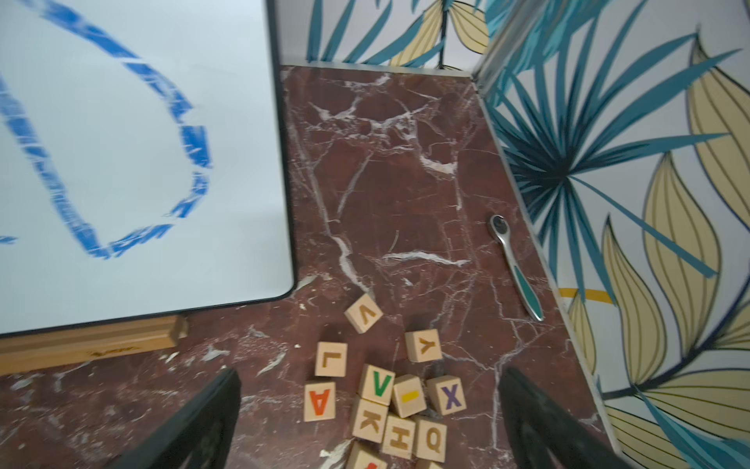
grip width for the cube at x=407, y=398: 3.4 cm
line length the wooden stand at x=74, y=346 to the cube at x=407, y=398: 29.4 cm
